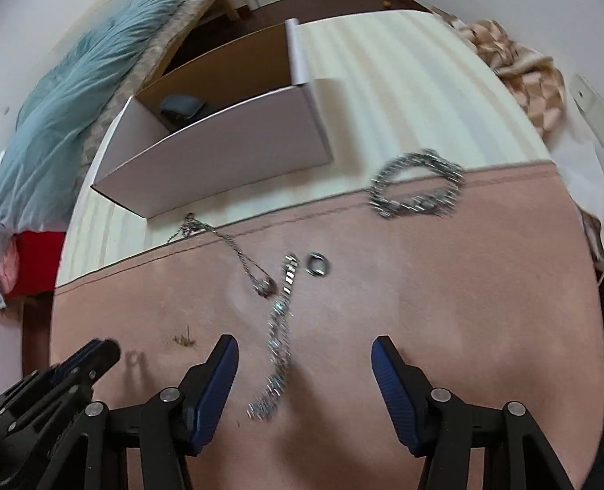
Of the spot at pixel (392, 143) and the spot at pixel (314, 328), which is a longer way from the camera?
the spot at pixel (392, 143)

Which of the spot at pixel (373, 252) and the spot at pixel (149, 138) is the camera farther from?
the spot at pixel (149, 138)

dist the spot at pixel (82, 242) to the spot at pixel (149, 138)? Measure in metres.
0.165 meters

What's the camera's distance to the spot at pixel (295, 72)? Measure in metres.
0.133 meters

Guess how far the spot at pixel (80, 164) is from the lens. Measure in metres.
0.387 meters

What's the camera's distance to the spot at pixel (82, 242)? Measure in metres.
0.271 meters

